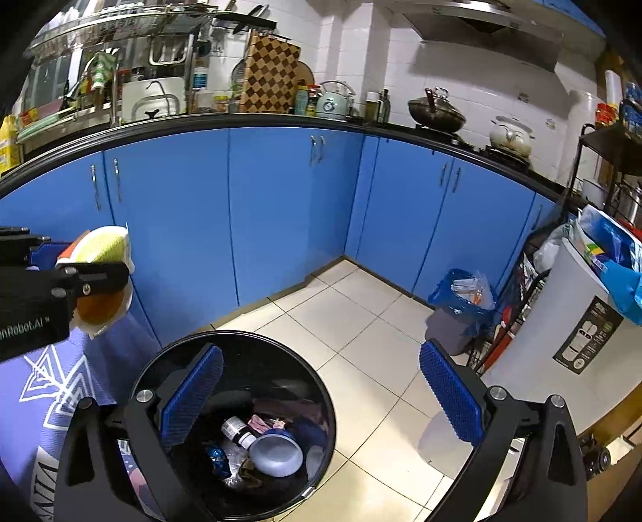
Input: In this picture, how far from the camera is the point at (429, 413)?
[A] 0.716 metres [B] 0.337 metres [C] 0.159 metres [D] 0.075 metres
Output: A
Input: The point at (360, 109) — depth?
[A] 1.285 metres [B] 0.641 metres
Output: A
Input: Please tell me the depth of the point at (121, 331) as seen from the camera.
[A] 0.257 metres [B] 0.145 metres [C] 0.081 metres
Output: A
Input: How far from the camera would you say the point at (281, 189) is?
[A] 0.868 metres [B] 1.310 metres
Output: A
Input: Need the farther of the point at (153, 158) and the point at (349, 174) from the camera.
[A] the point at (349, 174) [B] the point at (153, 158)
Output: A
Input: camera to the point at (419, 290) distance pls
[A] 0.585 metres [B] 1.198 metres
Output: B
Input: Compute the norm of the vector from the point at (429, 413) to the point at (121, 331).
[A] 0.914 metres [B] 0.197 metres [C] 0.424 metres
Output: A
